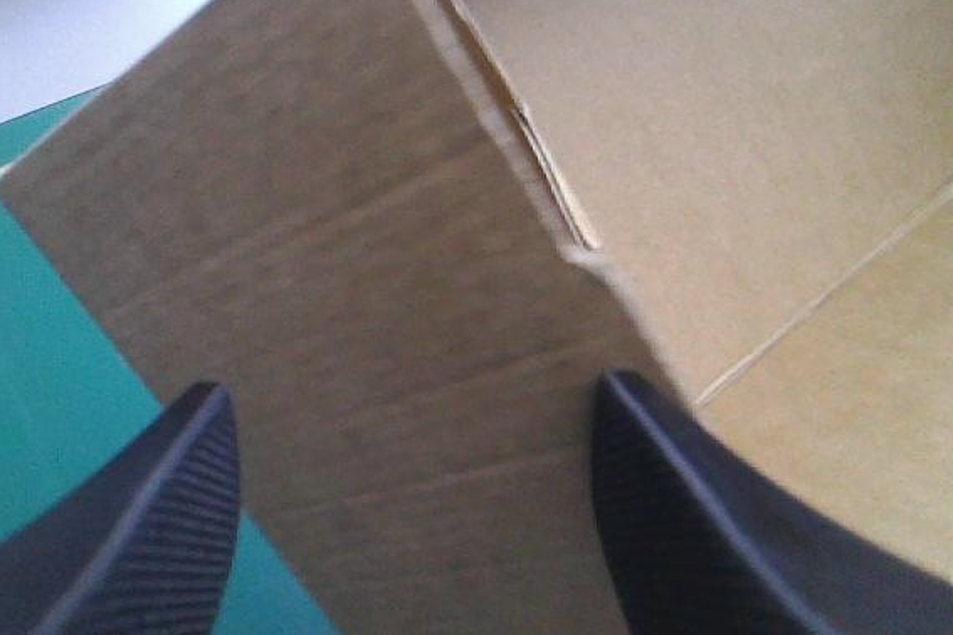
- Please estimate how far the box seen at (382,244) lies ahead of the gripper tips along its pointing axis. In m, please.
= 0.012
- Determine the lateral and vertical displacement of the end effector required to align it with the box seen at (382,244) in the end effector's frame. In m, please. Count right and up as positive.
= (-0.005, 0.025)
